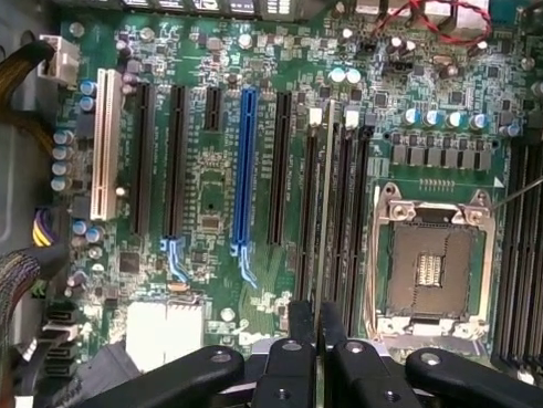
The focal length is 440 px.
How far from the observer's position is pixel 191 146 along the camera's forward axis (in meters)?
0.259

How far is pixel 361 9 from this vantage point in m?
0.237

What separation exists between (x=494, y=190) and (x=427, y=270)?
6.3 centimetres

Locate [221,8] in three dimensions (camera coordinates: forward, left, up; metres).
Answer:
(0.243, 0.028, 0.111)

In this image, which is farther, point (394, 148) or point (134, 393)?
point (394, 148)

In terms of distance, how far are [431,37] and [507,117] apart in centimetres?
6.6

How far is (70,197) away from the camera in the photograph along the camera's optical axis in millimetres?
260

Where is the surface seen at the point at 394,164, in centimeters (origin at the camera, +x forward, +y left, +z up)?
(25.9, -7.4, 2.4)

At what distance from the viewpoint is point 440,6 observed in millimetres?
225

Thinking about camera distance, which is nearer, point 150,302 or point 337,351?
point 337,351

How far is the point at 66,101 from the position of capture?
0.837 feet

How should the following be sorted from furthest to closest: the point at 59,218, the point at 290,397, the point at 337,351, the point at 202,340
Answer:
the point at 202,340, the point at 59,218, the point at 337,351, the point at 290,397

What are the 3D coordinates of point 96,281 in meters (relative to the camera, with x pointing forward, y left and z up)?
(0.265, 0.105, -0.047)

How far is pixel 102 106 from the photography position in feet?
0.794

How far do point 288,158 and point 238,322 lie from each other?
0.340 feet

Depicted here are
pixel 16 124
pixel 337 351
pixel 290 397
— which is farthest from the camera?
pixel 16 124

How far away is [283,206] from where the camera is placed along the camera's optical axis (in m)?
0.257

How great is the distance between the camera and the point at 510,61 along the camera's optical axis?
0.255 m

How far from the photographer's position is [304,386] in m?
0.091

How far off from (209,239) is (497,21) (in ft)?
0.707

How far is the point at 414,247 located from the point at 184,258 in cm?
13.9

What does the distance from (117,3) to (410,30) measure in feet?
0.559

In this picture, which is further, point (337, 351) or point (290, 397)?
point (337, 351)
